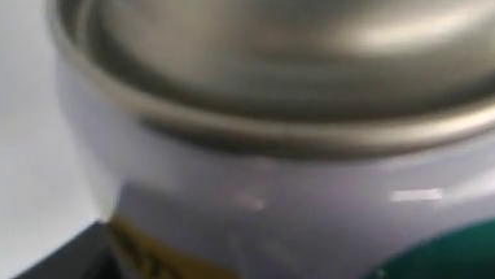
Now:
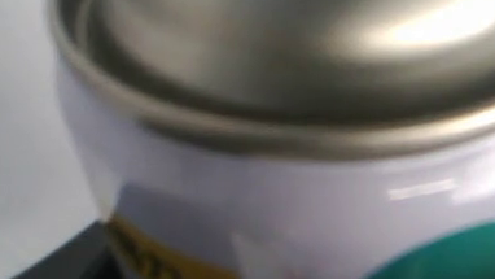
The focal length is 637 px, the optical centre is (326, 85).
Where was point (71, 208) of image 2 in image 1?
[3, 117]
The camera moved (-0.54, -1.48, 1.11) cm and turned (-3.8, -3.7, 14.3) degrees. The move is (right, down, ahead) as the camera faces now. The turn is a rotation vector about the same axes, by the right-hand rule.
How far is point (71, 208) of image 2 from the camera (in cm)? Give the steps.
Match in image 1: (3, 117)
Lens distortion: small
Without the rotation = (3, 117) rotated by (3.8, 3.7, -14.3) degrees = (66, 146)
Disparity in y = 146 - 208 = -62 px
Pixels from centre = 146 - 85 = 61 px
Depth = (focal length * move down - pixels from centre * move ahead) / disparity = (637 * (-1.48) - 61 * 1.11) / (-62) = (-942.76 - 67.71) / (-62) = -1010.47 / (-62) = 16.3 cm
